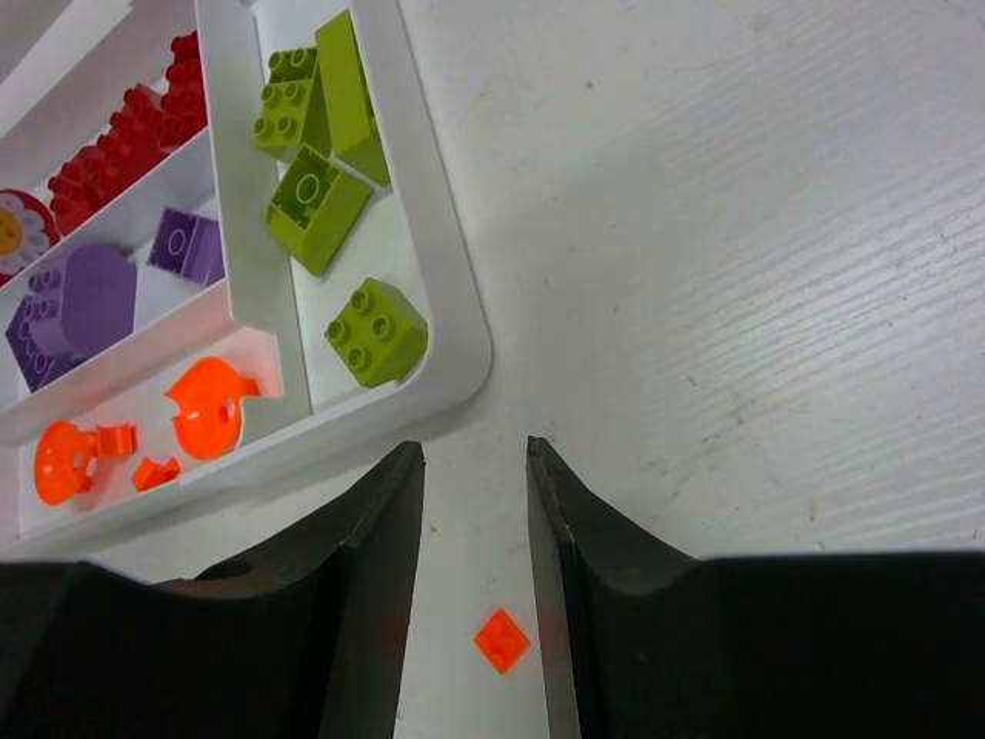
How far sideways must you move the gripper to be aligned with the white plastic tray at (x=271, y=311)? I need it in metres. left: 0.093 m
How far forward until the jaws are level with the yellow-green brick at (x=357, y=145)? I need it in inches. 5.6 in
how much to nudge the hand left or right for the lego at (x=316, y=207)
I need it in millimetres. left: 72 mm
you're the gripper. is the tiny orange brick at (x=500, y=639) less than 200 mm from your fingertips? yep
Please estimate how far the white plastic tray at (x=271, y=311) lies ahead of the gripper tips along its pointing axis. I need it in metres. 0.113 m
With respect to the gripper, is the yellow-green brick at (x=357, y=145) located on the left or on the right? left
